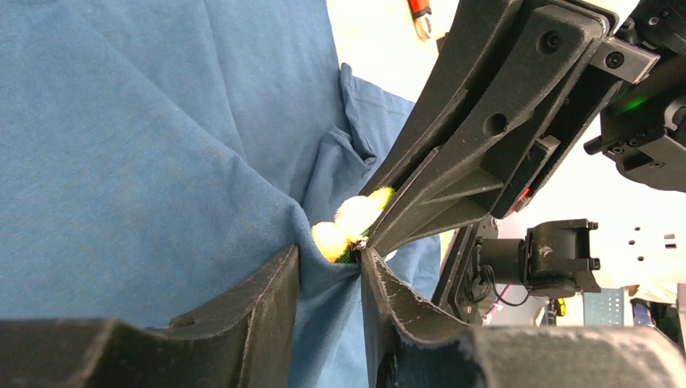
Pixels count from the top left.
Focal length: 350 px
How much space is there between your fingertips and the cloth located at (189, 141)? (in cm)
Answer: 8.9cm
